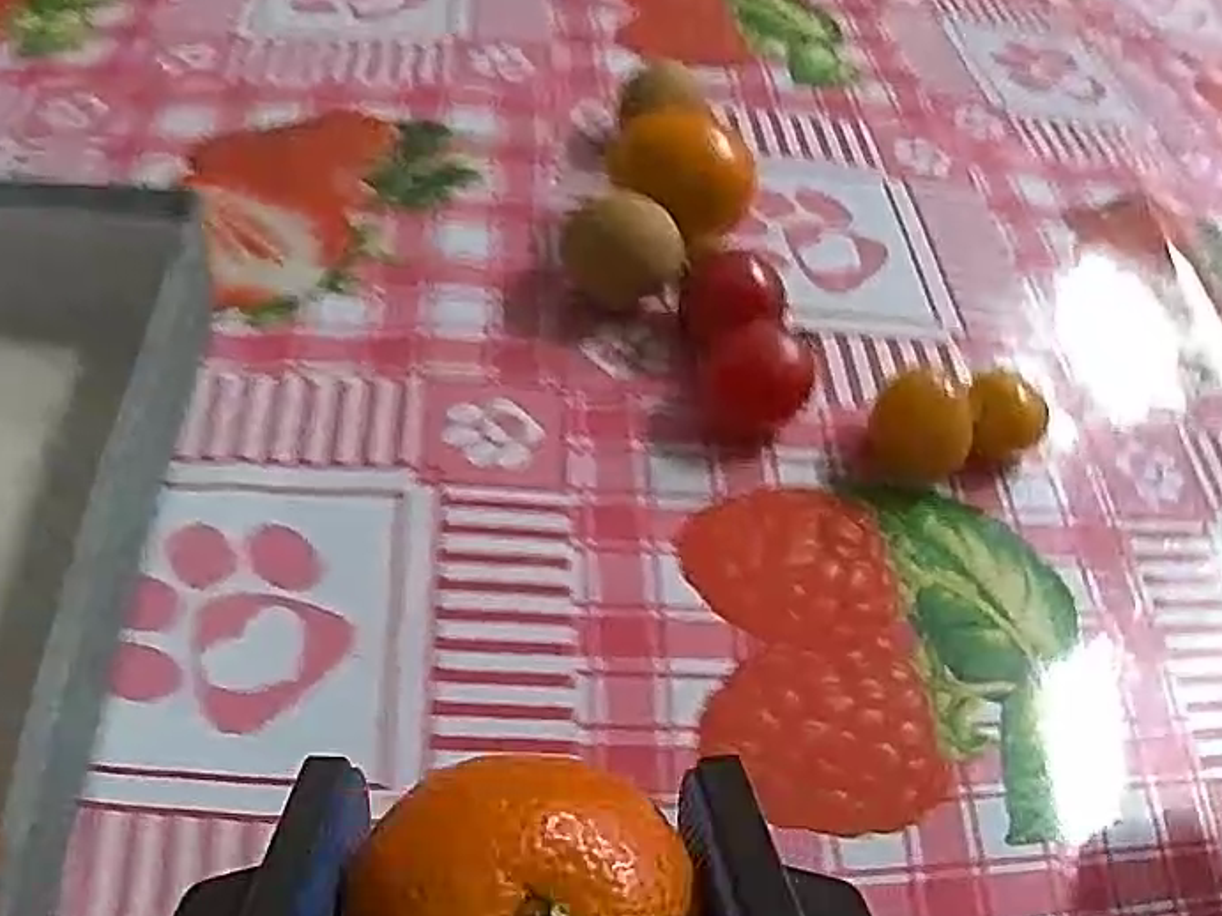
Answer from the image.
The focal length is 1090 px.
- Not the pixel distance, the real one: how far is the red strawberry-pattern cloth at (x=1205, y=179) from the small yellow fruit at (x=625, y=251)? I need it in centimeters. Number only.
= 25.1
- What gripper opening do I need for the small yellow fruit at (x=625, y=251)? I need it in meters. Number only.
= 0.027
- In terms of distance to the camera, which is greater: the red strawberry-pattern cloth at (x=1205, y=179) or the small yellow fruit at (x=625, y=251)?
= red strawberry-pattern cloth
